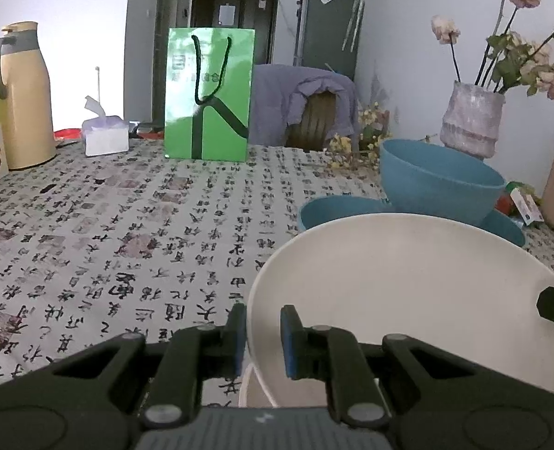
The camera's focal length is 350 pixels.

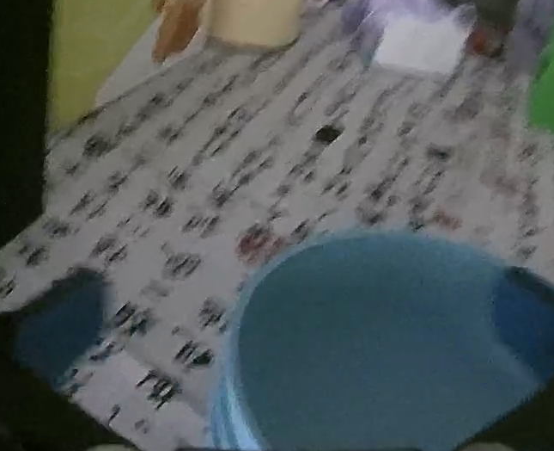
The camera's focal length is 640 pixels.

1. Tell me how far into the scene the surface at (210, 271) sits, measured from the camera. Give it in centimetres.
38.0 cm
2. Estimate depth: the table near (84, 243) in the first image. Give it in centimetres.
38.9 cm
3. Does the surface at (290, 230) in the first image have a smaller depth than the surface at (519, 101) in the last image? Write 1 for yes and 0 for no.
1
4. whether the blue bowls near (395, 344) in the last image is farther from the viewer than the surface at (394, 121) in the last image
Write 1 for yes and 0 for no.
0
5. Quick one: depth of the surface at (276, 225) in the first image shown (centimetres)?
48.3 cm
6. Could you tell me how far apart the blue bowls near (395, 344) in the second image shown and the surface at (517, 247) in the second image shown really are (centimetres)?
23.3 cm
